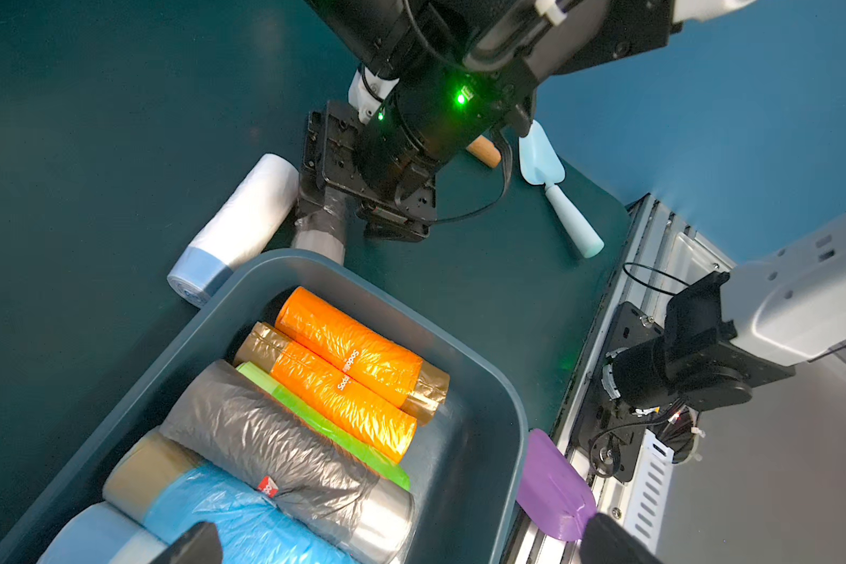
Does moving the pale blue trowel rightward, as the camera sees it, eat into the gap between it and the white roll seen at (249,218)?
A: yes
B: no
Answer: B
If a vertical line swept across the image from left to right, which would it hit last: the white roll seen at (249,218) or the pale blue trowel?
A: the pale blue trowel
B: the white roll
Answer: A
